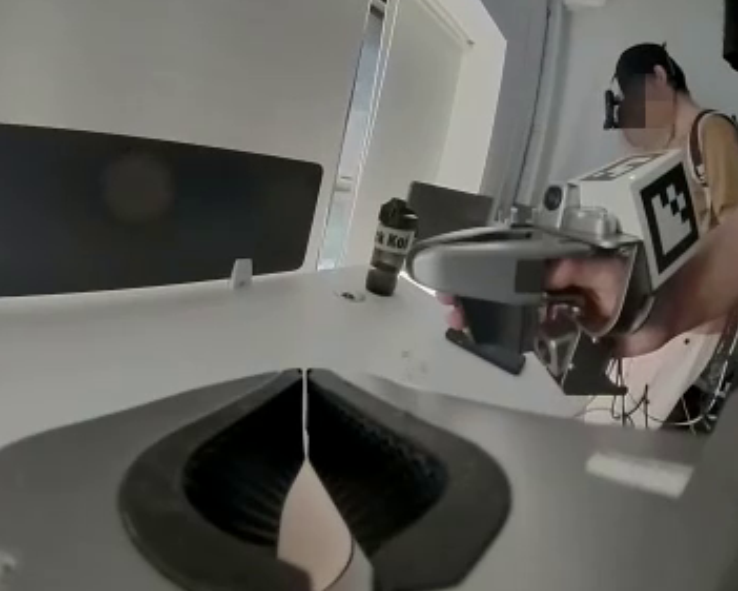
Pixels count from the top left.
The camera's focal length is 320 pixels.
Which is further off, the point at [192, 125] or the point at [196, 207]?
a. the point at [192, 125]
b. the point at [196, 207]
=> a
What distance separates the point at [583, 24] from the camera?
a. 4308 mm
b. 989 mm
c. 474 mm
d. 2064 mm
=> d
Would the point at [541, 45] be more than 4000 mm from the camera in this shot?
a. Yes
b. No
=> b
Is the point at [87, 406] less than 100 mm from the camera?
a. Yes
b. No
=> b
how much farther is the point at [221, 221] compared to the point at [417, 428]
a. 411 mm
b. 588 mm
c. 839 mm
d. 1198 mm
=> a
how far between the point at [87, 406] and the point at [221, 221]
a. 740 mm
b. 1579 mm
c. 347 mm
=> c
